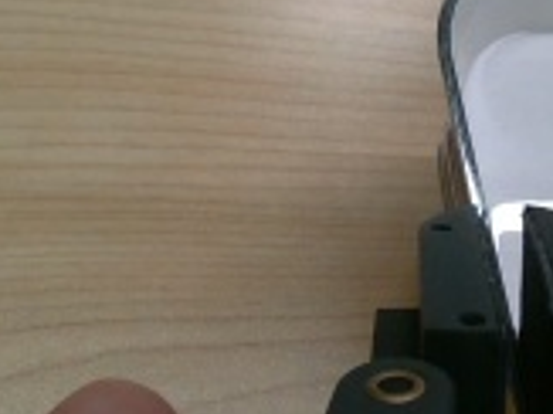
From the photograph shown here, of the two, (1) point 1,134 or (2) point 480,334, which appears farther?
(1) point 1,134

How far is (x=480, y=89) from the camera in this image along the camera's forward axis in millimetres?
157

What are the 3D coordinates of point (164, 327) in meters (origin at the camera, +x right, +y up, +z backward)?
(-0.018, -0.021, -0.132)

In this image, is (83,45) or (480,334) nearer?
(480,334)

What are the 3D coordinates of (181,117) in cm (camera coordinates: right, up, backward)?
(-1.9, 1.9, -16.2)

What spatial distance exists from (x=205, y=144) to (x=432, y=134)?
0.051m

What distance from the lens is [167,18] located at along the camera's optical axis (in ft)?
0.590

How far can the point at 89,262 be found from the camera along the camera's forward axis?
0.453ft

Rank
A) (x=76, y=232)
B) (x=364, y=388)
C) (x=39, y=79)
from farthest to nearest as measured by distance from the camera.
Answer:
(x=39, y=79) → (x=76, y=232) → (x=364, y=388)

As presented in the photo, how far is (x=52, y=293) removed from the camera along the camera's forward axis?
5.27 inches

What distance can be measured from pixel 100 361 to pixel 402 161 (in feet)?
0.244

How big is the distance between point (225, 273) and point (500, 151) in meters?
0.061

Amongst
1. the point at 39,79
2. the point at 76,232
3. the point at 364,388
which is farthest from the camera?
the point at 39,79

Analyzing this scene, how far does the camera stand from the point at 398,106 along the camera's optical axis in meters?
0.172

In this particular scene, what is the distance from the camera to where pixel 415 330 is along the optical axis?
0.270ft

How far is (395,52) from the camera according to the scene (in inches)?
7.24

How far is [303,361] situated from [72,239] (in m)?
0.046

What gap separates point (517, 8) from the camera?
15.8 cm

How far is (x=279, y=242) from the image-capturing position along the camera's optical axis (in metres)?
0.145

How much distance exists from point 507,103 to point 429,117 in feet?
0.071

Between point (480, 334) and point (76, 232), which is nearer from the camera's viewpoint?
point (480, 334)

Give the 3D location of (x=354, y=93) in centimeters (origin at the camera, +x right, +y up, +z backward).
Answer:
(1.9, 2.6, -17.3)

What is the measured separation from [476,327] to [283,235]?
77 millimetres
